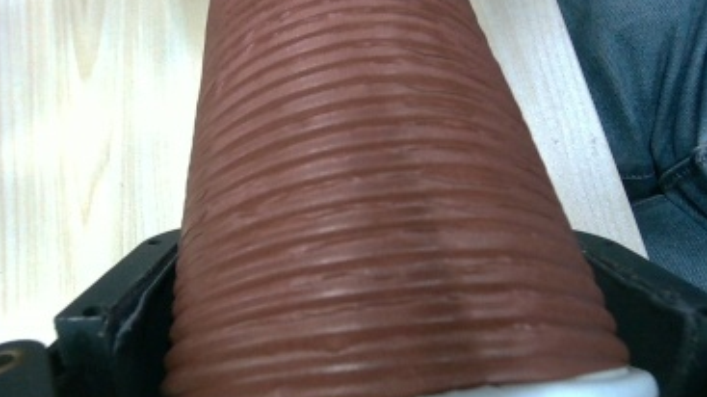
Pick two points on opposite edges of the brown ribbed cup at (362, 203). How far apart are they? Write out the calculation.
Real span ≈ 6.2 cm
Edges: (187, 203), (557, 203)
Span in the image = 557 - 187 = 370 px
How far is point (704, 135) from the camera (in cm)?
21.4
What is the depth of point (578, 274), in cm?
6.2
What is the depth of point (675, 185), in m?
0.251
